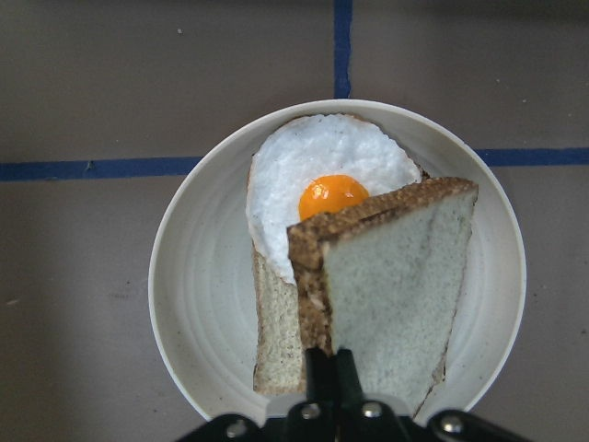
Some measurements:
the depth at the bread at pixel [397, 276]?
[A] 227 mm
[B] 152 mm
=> [B] 152 mm
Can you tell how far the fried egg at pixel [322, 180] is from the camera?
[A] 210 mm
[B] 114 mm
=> [A] 210 mm
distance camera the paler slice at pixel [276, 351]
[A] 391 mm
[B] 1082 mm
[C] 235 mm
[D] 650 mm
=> [C] 235 mm
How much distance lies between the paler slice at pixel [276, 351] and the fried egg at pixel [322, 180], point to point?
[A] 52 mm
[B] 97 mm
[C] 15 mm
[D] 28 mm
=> [B] 97 mm
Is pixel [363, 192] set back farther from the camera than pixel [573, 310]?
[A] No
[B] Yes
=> [A] No
